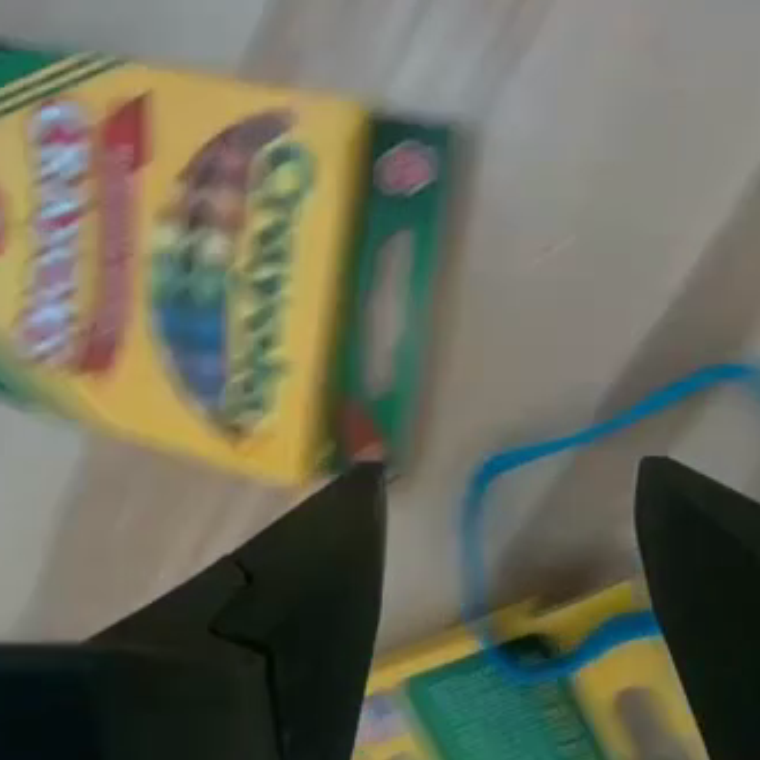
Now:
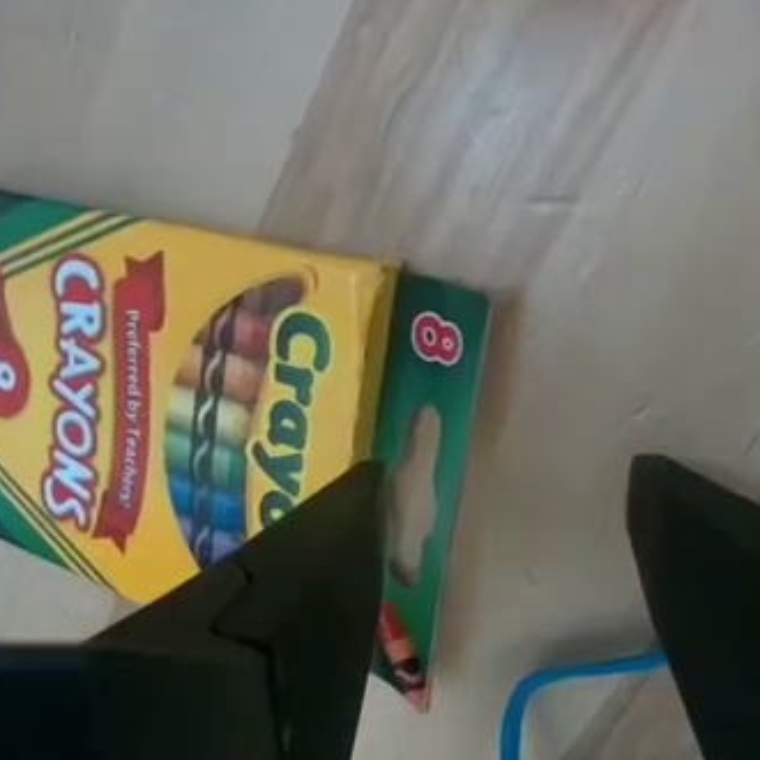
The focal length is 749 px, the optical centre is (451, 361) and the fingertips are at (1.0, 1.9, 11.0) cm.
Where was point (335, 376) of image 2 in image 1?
[316, 201]
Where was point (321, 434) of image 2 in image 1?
[303, 255]
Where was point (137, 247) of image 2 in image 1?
[121, 89]
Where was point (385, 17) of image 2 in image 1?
out of view
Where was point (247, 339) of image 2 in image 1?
[231, 173]
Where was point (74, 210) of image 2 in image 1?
[56, 55]
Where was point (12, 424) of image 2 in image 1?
out of view
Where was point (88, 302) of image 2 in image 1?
[69, 145]
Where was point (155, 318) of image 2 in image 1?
[139, 157]
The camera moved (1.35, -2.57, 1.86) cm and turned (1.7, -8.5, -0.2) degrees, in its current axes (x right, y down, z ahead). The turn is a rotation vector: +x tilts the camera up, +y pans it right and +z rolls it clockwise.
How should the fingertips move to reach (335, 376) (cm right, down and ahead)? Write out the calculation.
In image 1: (316, 201)
Lens distortion: small
Without the rotation = (316, 201) rotated by (-1.7, 8.5, 0.2) degrees = (430, 226)
Shift in y = 226 - 376 = -150 px
Pixels from centre = 226 - 361 = -135 px
Depth = (focal length * move down - pixels from centre * move ahead) / shift = (749 * (-2.57) - (-135) * 1.86) / (-150) = (-1924.93 - (-251.1)) / (-150) = -1673.83 / (-150) = 11.2 cm
Right of the camera = (x - centre x) * depth / focal length = (335 - 451) * 11.2 / 749 = -1.7 cm
Down from the camera = (y - centre y) * depth / focal length = (376 - 361) * 11.2 / 749 = 0.2 cm
Offset = (right, down, depth) - fingertips = (-1.7, 0.2, 11.2) - (1.0, 1.9, 11.0) = (-2.7, -1.7, 0.2) cm
Between the fingers? maybe
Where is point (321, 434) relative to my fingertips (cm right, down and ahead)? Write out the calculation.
In image 1: (303, 255)
Lens distortion: small
Without the rotation = (303, 255) rotated by (-1.7, 8.5, 0.2) degrees = (417, 279)
Shift in y = 279 - 434 = -155 px
Pixels from centre = 279 - 361 = -82 px
Depth = (focal length * move down - pixels from centre * move ahead) / shift = (749 * (-2.57) - (-82) * 1.86) / (-155) = (-1924.93 - (-152.52)) / (-155) = -1772.41 / (-155) = 11.4 cm
Right of the camera = (x - centre x) * depth / focal length = (321 - 451) * 11.4 / 749 = -2.0 cm
Down from the camera = (y - centre y) * depth / focal length = (434 - 361) * 11.4 / 749 = 1.1 cm
Offset = (right, down, depth) - fingertips = (-2.0, 1.1, 11.4) - (1.0, 1.9, 11.0) = (-3.0, -0.8, 0.4) cm
Between the fingers? maybe
